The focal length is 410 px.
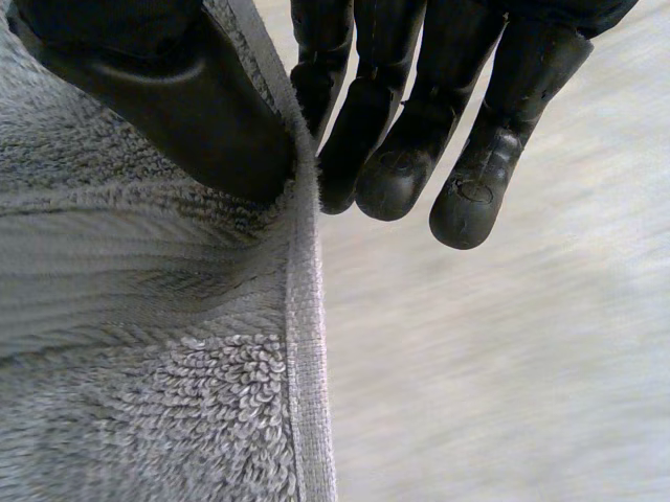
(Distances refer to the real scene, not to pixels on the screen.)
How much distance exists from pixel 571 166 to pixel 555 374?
263mm

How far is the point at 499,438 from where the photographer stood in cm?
48.7

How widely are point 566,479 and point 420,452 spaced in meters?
0.166

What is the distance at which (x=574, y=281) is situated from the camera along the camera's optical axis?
0.505 metres

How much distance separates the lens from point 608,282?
49.8 centimetres

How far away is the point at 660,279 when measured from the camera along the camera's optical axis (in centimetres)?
49.0

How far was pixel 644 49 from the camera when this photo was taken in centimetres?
53.1

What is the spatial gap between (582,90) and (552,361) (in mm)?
354

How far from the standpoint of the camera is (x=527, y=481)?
47.5 centimetres

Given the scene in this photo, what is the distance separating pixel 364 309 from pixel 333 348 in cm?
6.6

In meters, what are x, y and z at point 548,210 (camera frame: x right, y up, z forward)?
(0.277, 0.047, 0.524)

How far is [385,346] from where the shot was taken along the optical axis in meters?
0.528

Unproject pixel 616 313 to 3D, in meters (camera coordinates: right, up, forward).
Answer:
(0.343, -0.079, 0.491)

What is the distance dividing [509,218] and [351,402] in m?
0.311

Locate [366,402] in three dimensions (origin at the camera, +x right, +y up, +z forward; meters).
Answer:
(0.045, -0.195, 0.519)

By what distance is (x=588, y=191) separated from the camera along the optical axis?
0.519 meters

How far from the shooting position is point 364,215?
1.844 ft

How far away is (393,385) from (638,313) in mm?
305
